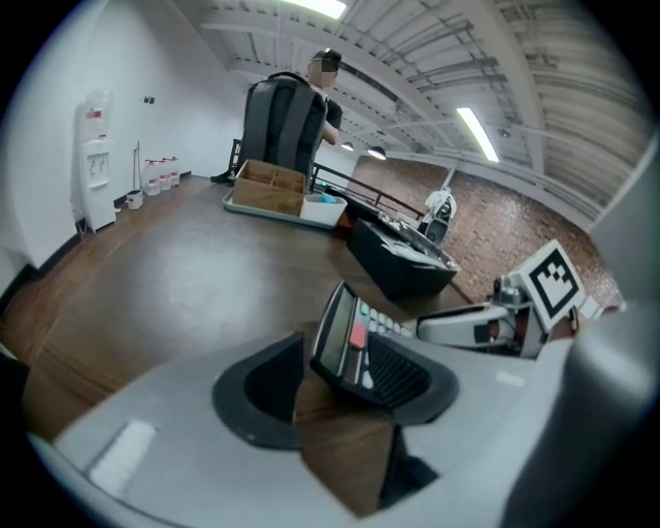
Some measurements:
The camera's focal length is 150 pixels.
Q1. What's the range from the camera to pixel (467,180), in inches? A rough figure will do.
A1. Somewhere near 104 in.

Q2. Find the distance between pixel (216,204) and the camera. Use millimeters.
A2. About 346 mm from the camera.

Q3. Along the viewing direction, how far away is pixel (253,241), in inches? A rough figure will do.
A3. 11 in or so.

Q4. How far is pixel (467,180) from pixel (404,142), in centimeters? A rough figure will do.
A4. About 211 cm.

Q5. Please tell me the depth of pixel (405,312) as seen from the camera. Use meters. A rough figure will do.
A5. About 0.27 m.

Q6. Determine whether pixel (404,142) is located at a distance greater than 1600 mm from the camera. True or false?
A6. True

